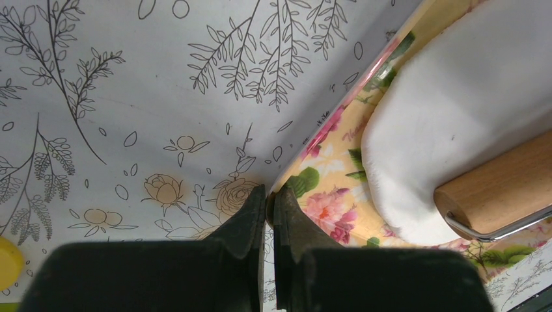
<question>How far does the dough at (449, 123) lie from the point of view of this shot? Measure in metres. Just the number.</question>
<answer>0.14</answer>
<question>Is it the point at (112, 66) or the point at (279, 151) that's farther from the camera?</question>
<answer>point at (279, 151)</answer>
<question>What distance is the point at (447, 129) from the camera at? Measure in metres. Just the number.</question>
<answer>0.14</answer>
